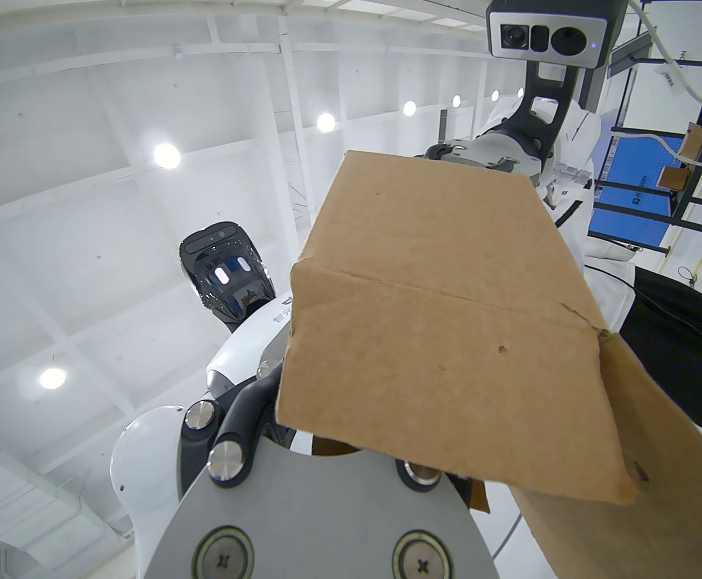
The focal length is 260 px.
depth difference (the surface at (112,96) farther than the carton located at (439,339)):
230cm.
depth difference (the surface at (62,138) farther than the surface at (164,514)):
203cm.
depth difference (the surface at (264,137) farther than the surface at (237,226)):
246cm.
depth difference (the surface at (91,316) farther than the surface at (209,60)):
43cm.
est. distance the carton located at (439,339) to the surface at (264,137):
352cm.
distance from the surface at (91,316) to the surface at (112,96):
241cm.
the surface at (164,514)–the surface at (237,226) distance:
48cm.
